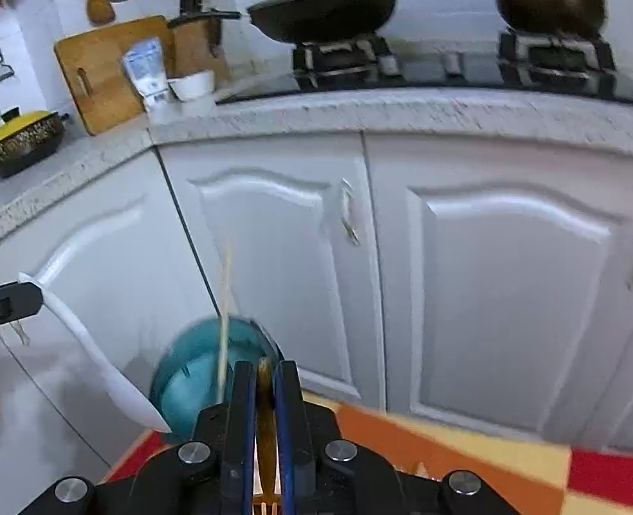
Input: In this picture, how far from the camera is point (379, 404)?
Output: roughly 0.881 m
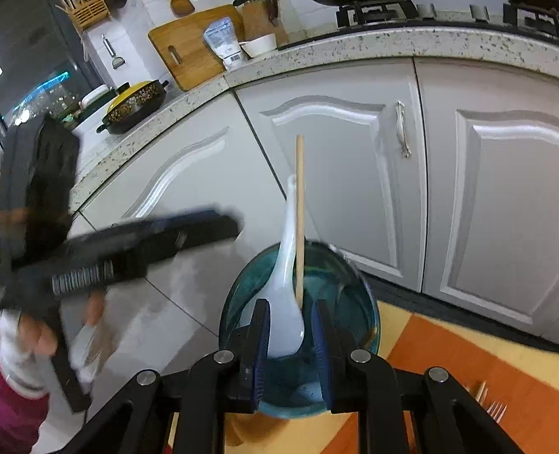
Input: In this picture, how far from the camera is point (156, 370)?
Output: roughly 0.611 m
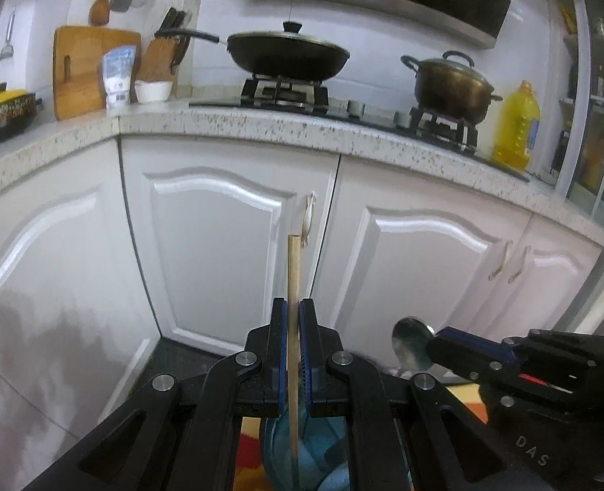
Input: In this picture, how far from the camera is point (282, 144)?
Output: roughly 0.415 m
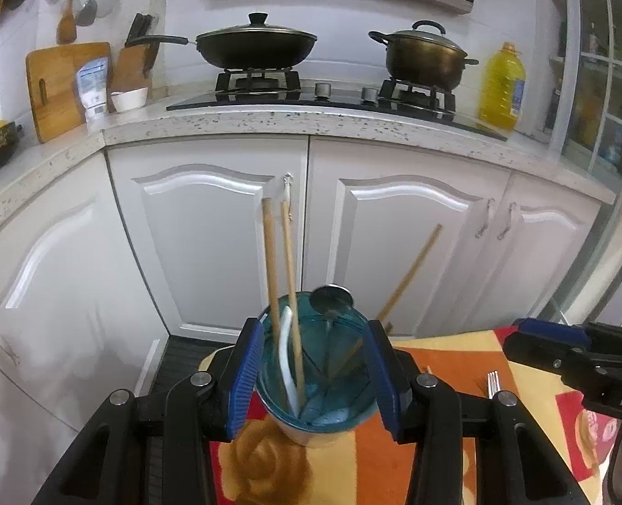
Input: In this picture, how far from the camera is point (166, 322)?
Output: roughly 0.827 m
